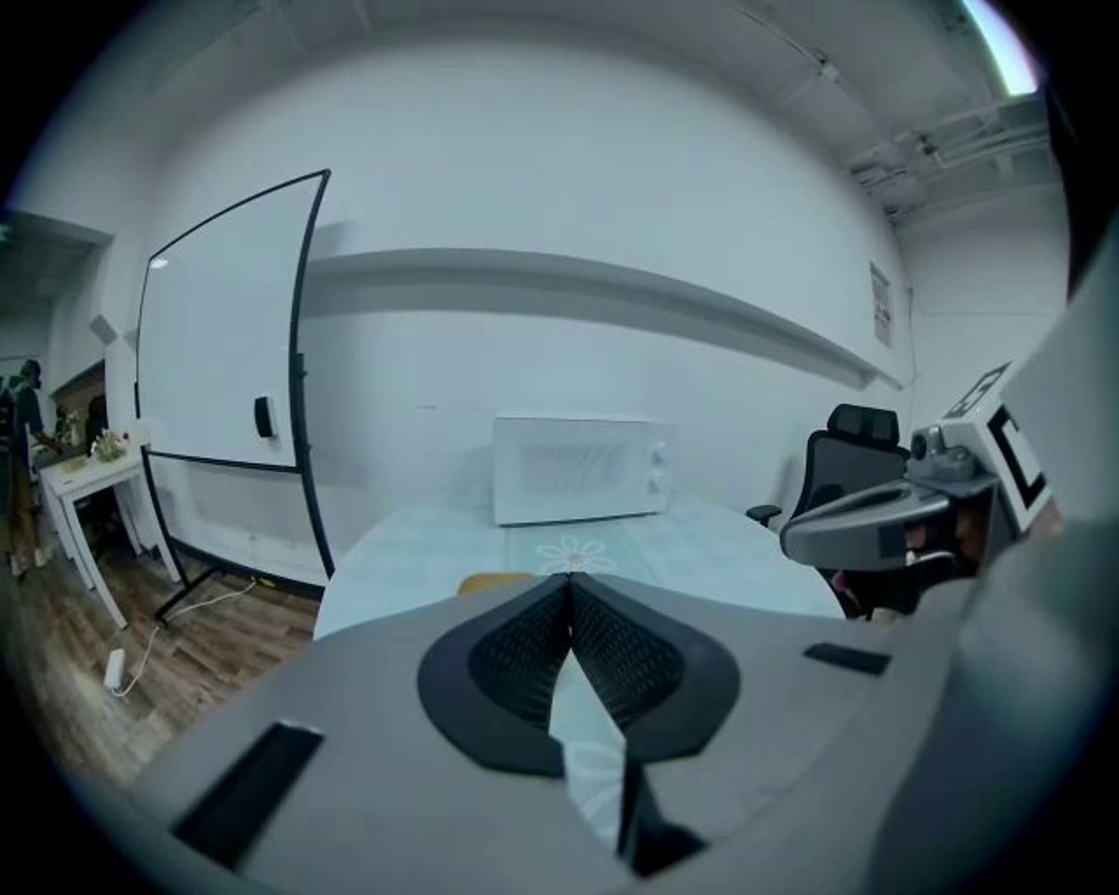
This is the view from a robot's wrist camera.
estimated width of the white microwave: 0.244 m
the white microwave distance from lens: 0.575 m
